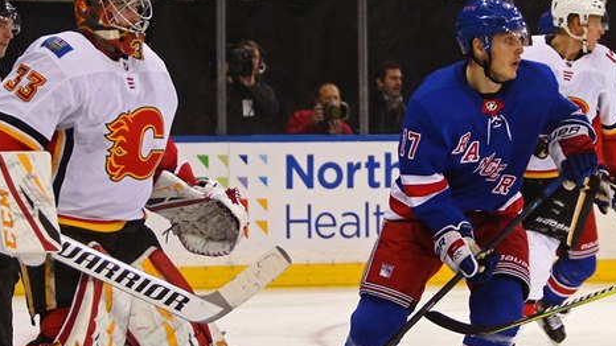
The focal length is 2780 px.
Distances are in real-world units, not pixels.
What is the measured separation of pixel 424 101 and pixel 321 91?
825 cm

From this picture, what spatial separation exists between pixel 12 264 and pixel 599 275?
250 inches

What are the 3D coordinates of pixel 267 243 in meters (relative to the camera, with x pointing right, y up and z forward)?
(-0.21, -0.37, 14.52)

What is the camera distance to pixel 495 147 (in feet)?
23.2

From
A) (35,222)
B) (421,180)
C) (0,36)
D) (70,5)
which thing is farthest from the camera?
(70,5)

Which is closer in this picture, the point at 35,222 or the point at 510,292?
the point at 35,222

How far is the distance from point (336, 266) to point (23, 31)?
2.07m

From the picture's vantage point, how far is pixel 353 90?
15.4 m

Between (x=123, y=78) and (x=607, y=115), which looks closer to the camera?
(x=123, y=78)

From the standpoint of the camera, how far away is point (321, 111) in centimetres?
1512

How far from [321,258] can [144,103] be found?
28.3 feet

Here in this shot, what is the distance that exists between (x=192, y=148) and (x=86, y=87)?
8446mm

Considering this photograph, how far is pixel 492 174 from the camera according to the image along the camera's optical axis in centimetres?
715

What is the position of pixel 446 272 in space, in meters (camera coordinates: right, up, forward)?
(0.76, -0.55, 15.26)

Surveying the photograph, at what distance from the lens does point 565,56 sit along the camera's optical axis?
1061 cm

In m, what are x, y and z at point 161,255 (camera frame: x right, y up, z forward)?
(-0.33, -0.18, 6.20)

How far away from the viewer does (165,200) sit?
6540 mm

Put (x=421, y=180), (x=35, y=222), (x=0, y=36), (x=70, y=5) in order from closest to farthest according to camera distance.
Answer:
1. (x=35, y=222)
2. (x=421, y=180)
3. (x=0, y=36)
4. (x=70, y=5)

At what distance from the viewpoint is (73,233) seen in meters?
6.06

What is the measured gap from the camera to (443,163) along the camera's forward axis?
275 inches

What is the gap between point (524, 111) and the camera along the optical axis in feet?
23.5

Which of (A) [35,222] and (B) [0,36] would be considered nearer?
(A) [35,222]

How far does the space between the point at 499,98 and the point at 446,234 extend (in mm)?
450
